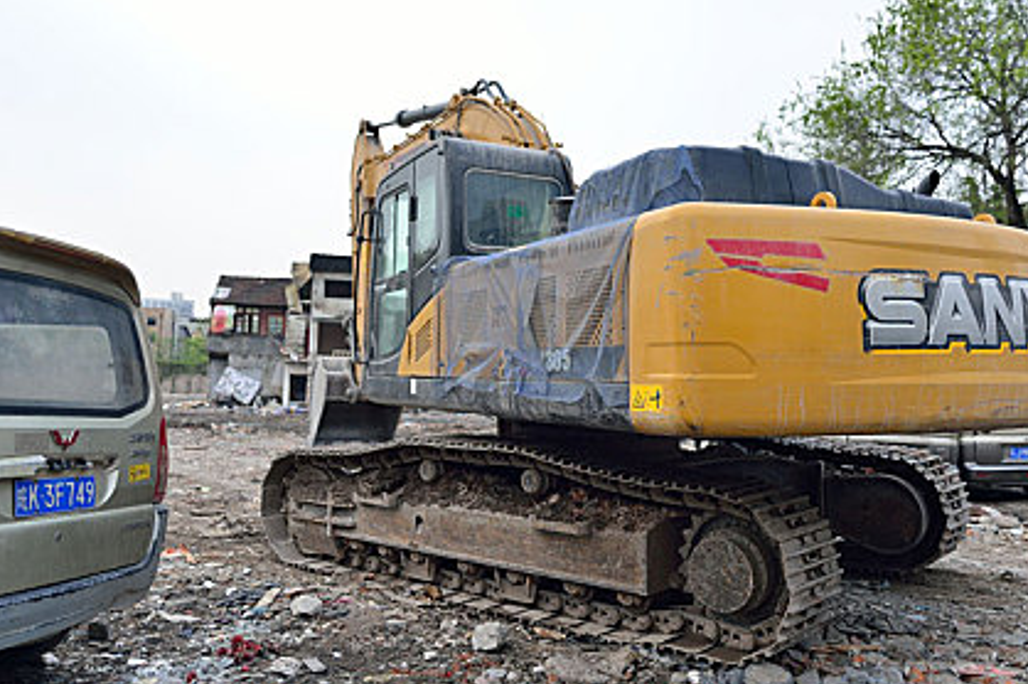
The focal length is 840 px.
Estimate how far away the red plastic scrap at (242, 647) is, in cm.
441.8
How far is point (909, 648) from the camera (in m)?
4.527
